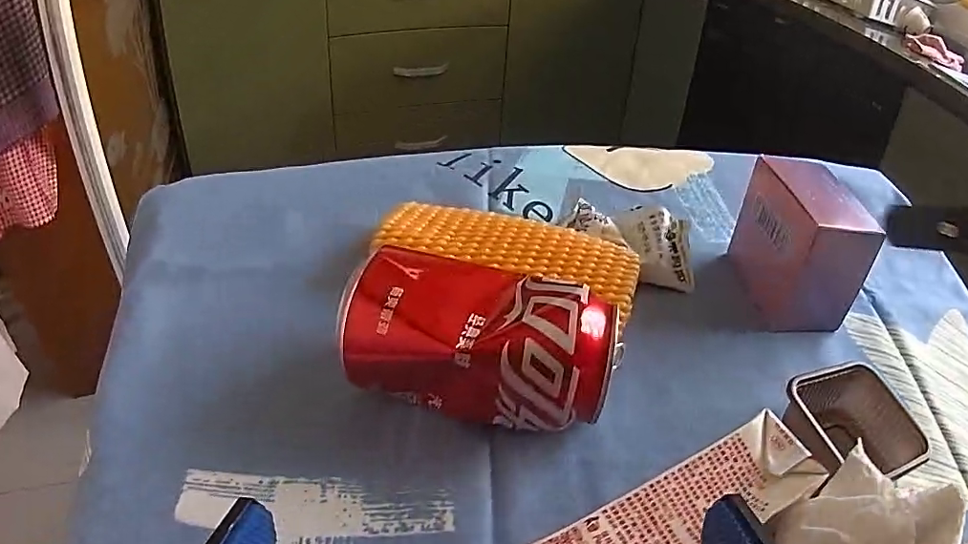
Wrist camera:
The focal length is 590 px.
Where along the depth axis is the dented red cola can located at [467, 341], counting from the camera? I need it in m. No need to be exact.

0.22

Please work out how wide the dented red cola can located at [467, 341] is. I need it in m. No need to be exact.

0.07

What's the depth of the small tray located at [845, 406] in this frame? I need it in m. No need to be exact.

0.27

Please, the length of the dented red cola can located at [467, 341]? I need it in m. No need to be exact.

0.11

